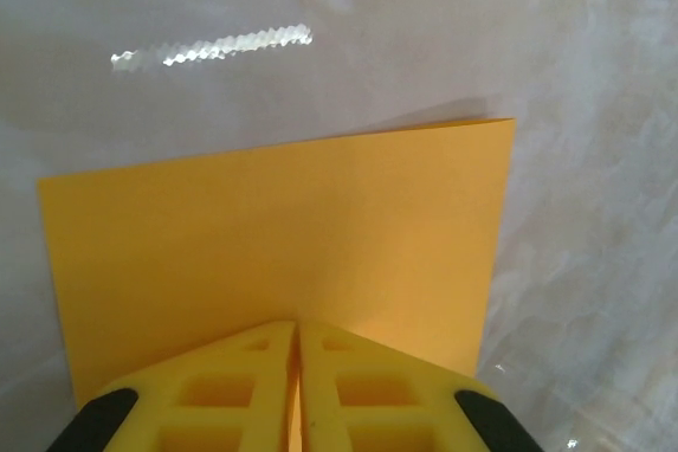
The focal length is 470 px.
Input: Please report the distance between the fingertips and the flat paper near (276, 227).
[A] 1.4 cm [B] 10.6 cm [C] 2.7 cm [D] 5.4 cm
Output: C
